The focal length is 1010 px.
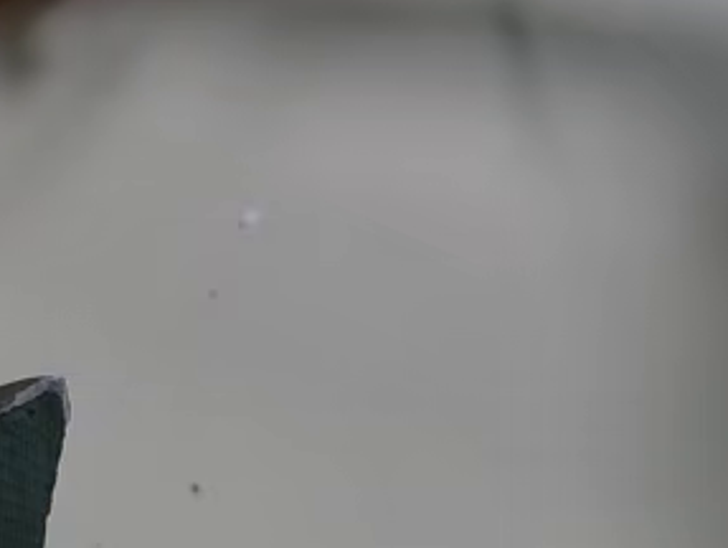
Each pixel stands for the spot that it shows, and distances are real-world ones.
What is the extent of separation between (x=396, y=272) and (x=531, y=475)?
61 mm

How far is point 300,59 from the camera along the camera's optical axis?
294mm

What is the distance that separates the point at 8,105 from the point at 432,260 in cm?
13.0

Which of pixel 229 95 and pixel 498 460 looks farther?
pixel 229 95

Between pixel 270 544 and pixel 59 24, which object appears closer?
pixel 270 544

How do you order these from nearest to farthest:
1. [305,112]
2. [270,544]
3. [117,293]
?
[270,544], [117,293], [305,112]

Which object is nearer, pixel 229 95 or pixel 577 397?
pixel 577 397

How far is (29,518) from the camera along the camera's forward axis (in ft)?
0.291

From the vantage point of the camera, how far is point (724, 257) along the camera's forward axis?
24.1 centimetres

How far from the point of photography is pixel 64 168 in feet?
0.855

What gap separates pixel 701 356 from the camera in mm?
220

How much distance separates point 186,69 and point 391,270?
3.84 inches

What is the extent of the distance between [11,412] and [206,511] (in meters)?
0.112

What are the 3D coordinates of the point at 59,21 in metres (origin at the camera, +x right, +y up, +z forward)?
(-0.093, 0.077, 0.304)

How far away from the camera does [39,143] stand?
10.51 inches

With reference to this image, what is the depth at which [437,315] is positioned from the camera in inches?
8.94

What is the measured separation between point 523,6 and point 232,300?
0.146 m

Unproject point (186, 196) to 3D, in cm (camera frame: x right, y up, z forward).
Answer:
(-4.5, 2.0, 25.4)

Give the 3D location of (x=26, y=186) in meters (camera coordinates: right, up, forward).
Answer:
(-0.087, 0.023, 0.256)

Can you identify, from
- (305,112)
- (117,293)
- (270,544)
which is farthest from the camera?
(305,112)

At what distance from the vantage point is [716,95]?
28.4cm

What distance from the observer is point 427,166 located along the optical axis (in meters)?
0.262
